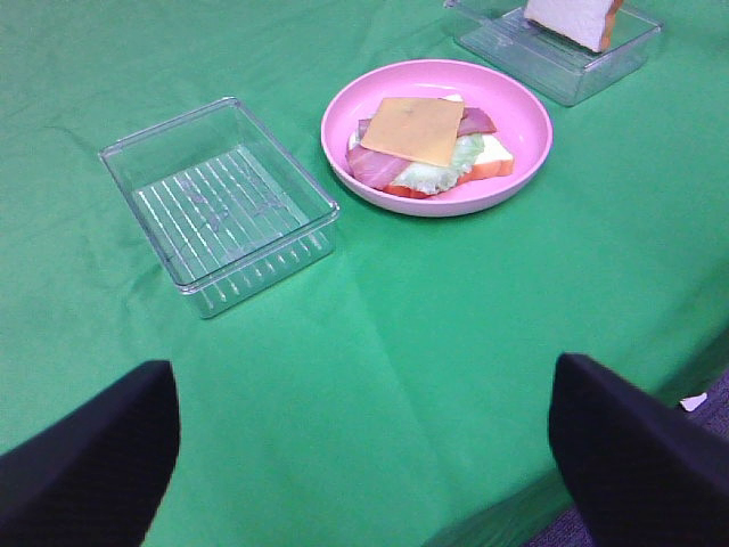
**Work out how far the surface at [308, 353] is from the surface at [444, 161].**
Approx. 20.4 cm.

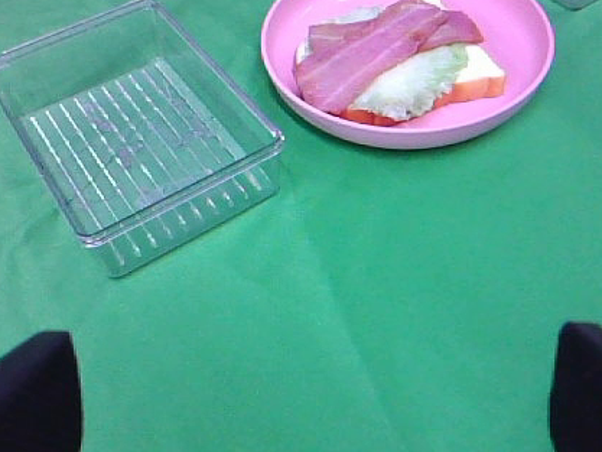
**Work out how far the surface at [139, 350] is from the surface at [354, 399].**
Approx. 12.2 cm.

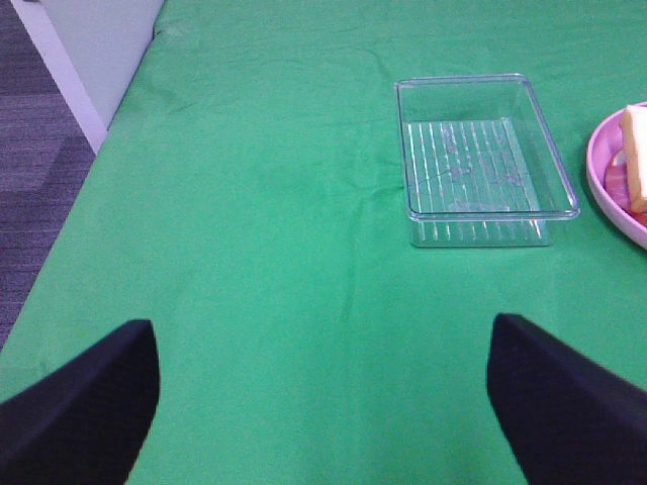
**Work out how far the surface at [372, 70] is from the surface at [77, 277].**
Approx. 40.4 cm.

